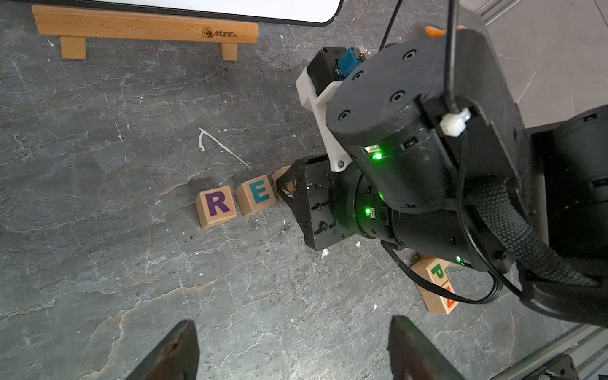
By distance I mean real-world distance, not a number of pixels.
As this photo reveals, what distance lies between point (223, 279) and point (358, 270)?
16.6 cm

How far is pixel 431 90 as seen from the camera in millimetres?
109

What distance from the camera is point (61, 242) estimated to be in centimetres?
22.3

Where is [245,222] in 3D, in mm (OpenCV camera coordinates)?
(-63, 32, 301)

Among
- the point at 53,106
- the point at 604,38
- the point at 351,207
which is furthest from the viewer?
the point at 604,38

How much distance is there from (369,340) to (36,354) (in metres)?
0.308

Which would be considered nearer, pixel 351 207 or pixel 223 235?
pixel 351 207

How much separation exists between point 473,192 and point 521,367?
19.08 inches

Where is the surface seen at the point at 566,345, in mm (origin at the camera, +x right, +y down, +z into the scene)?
(459, 254, 527)

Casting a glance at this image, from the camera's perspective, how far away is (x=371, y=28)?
1.648 feet

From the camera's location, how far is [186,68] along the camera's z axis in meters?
0.312

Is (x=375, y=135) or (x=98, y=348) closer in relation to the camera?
(x=375, y=135)

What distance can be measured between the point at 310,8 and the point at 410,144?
0.950ft

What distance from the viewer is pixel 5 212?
211 mm

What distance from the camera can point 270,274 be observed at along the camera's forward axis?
0.989 feet

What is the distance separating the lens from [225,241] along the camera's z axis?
287 mm

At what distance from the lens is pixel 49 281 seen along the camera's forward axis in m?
0.215

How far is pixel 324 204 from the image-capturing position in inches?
8.88

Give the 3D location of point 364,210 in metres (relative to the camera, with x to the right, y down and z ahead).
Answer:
(0.043, 0.013, 0.205)

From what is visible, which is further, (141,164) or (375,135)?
(141,164)

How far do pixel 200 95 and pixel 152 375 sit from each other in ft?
0.954

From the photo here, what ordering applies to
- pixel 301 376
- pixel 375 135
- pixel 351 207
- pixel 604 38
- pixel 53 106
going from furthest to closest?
pixel 604 38, pixel 301 376, pixel 53 106, pixel 351 207, pixel 375 135

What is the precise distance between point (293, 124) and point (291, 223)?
121 mm
